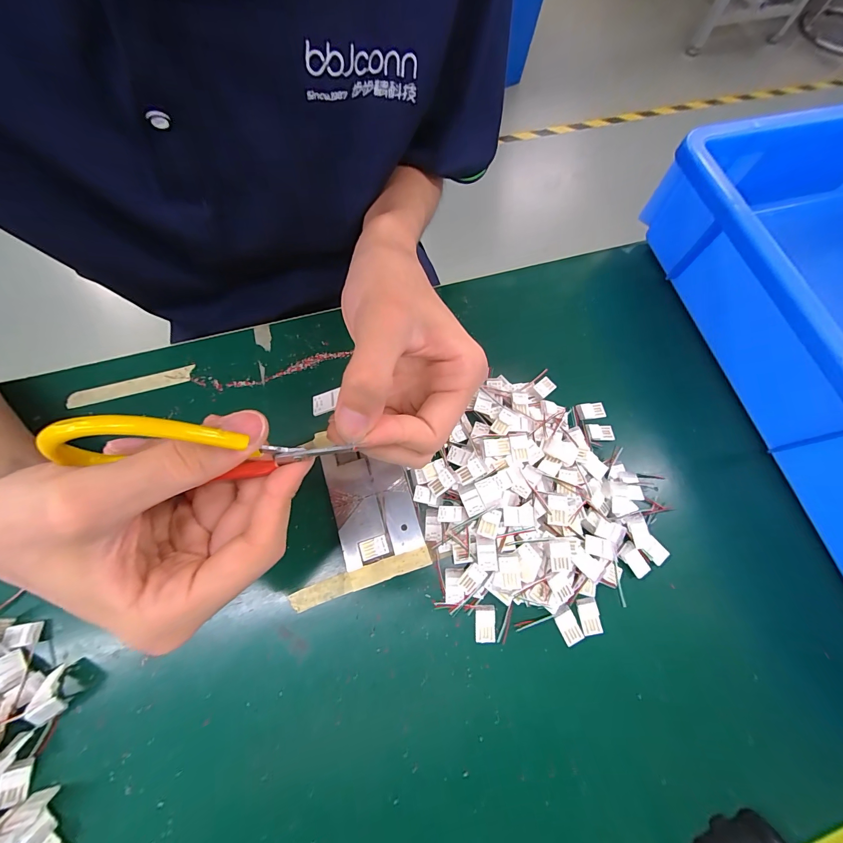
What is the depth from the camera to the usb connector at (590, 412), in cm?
25.6
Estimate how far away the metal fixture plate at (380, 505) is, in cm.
23.0
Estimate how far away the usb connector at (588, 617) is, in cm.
21.4
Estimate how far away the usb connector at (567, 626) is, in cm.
21.2
